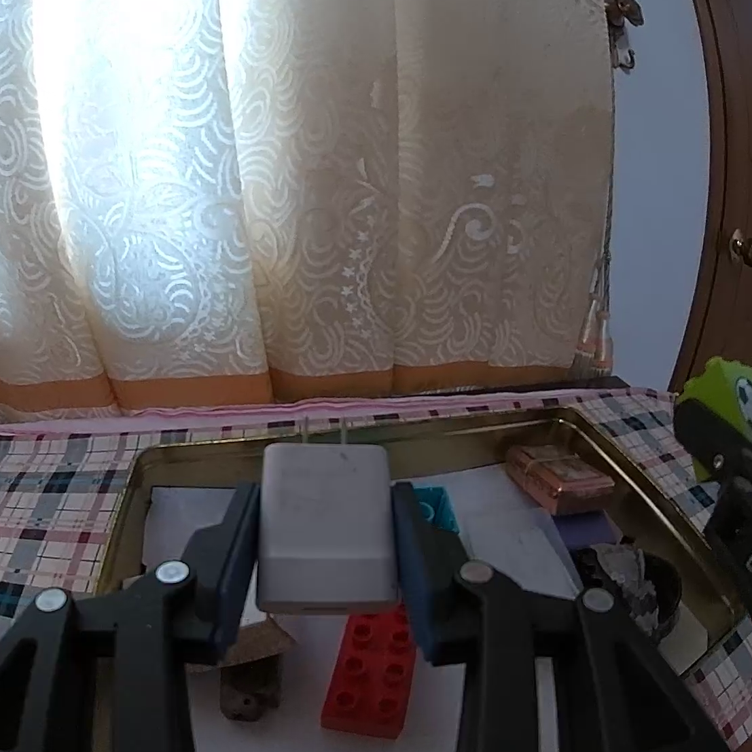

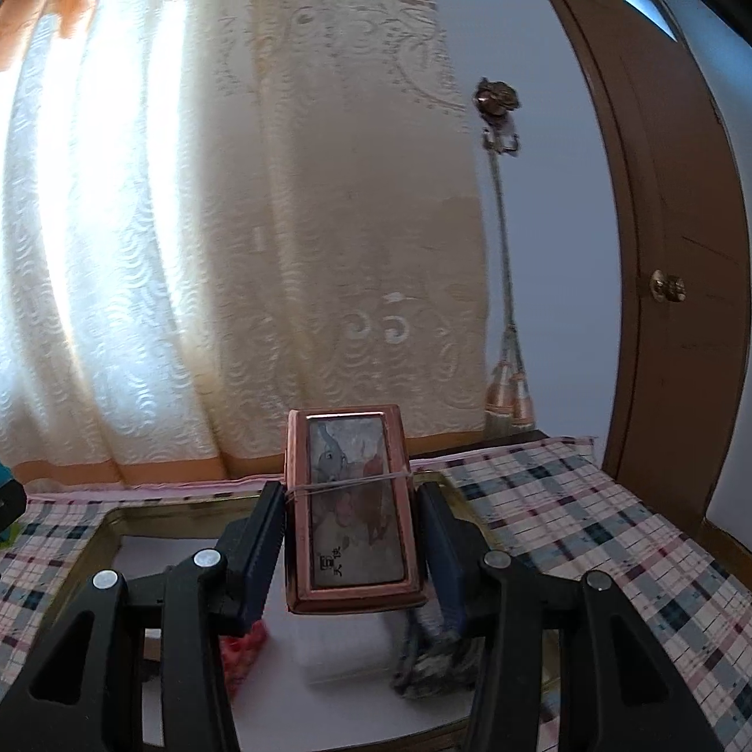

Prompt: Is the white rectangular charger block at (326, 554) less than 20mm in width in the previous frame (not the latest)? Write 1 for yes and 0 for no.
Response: 0

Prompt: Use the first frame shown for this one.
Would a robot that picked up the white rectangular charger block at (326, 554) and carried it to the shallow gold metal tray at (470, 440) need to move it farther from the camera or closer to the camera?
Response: Farther.

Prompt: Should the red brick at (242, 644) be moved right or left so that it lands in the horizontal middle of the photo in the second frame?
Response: Right.

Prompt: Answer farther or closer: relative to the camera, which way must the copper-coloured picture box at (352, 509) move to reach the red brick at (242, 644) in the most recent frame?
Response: Farther.

